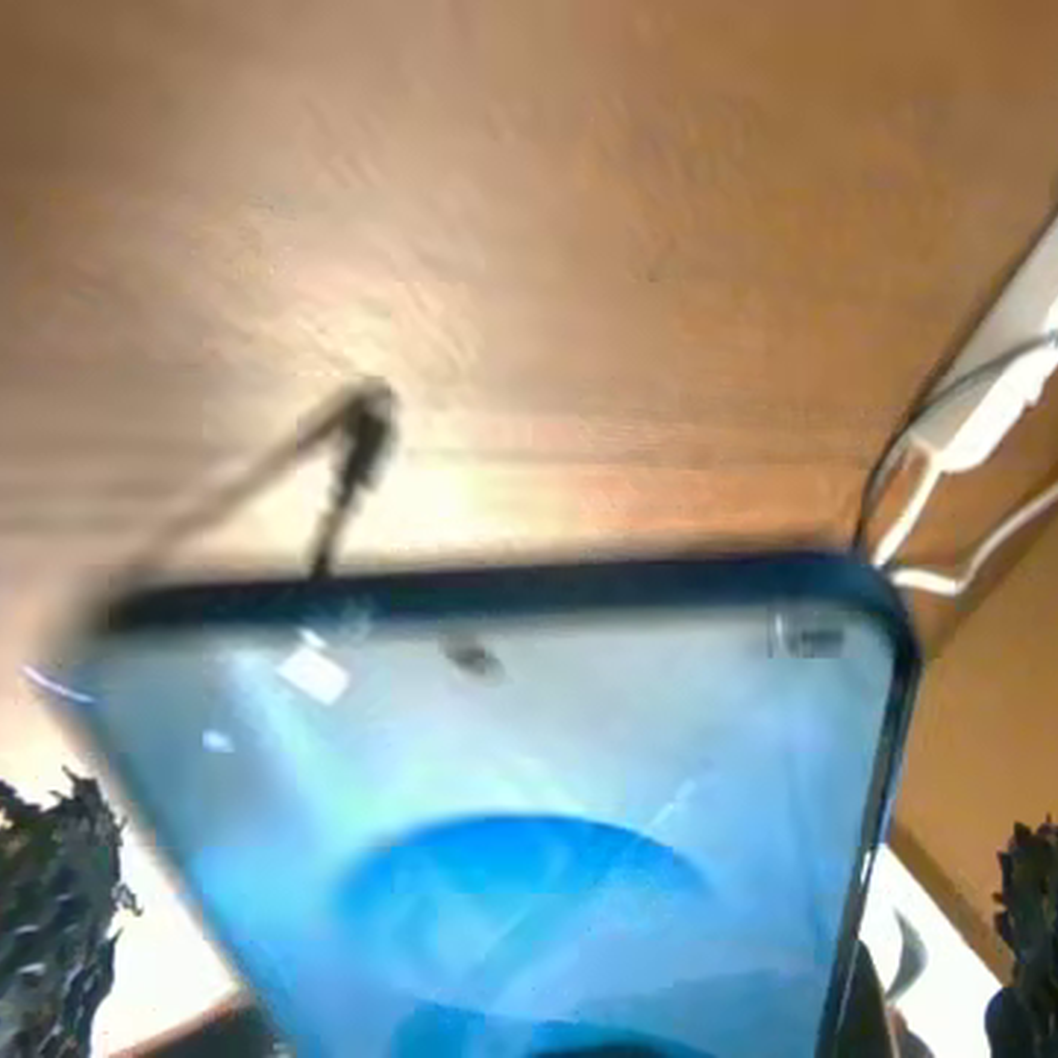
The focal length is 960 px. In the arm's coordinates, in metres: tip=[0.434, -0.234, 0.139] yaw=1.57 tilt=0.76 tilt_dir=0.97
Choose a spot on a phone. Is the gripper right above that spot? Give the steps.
Phone: pixel (504, 783)
Where the gripper would land: (73, 222)
Gap right in the image ≈ -0.004 m
Gap up in the image ≈ 0.017 m (as if seen from straight overhead; perspective puts the point's pixel below the landing spot)
Image right, in the arm's axes = (cos(yaw), sin(yaw)) = (cos(1.57), sin(1.57)) = (0.001, 1.000)
Image up, in the arm's axes = (-sin(yaw), cos(yaw)) = (-1.000, 0.001)
Move = gap right × image right + gap up × image up = -0.004 × (0.001, 1.000) + 0.017 × (-1.000, 0.001) = (-0.017, -0.004) m
New position = tip + move = (0.434, -0.234) + (-0.017, -0.004) = (0.417, -0.238) m
Length of the move = √((-0.017)² + (-0.004)²) = 0.017 m
Lined up (within 0.02 m)? 0.017 < 0.02, so yes
